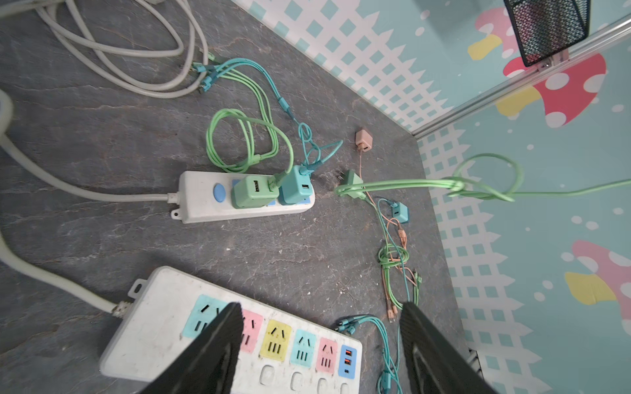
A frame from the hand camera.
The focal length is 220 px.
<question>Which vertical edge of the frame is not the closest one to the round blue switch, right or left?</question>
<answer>Right</answer>
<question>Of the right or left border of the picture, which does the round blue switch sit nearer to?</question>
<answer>Left</answer>
